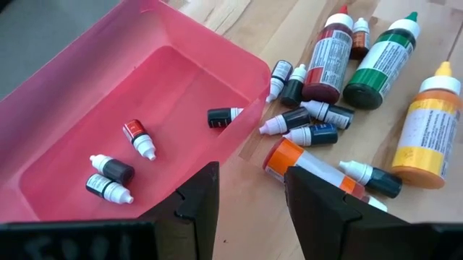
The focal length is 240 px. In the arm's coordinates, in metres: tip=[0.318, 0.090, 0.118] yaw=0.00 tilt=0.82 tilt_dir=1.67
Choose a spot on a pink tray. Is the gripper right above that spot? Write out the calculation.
Pink tray: pixel (43, 108)
Spot straight below the gripper: (259, 209)
Gap right in the picture ≈ -0.232 m
Gap up in the picture ≈ 0.108 m
Picture right, in the arm's axes = (cos(yaw), sin(yaw)) = (cos(0.00), sin(0.00)) = (1.000, 0.000)
Picture up, in the arm's axes = (-sin(yaw), cos(yaw)) = (0.000, 1.000)
Move = gap right × picture right + gap up × picture up = -0.232 × (1.000, 0.000) + 0.108 × (0.000, 1.000) = (-0.232, 0.108) m
New position = tip + move = (0.318, 0.090) + (-0.232, 0.108) = (0.086, 0.198) m
Distance to move = √((-0.232)² + 0.108²) = 0.256 m
Lined up (within 0.02 m)? 0.256 ≥ 0.02, so no
